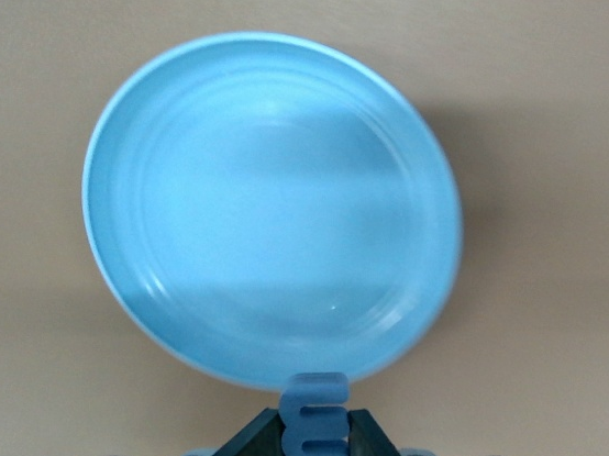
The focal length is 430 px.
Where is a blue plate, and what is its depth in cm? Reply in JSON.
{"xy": [273, 207], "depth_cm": 23.7}
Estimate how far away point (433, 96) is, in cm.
21.3
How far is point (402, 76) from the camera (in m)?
0.21
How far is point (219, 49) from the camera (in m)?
0.19
